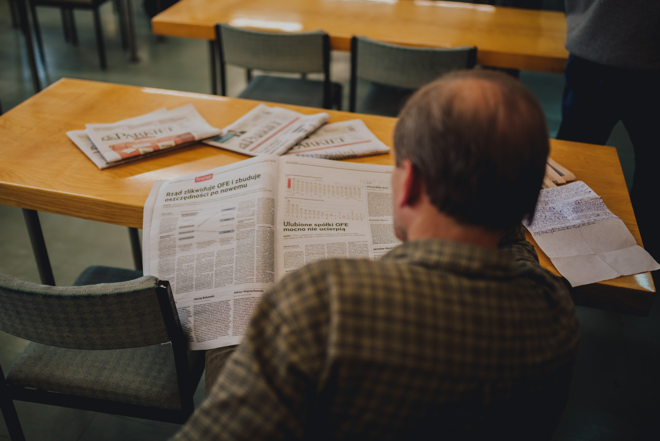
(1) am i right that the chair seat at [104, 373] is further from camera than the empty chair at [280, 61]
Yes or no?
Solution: no
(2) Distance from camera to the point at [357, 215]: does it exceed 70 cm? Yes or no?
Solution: yes
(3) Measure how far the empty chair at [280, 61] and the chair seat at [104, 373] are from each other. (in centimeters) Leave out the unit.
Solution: 134.4
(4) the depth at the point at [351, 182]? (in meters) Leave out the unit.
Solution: 1.571
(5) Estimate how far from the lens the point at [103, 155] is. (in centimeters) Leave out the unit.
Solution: 163.1
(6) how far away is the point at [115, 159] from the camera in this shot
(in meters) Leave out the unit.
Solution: 1.622
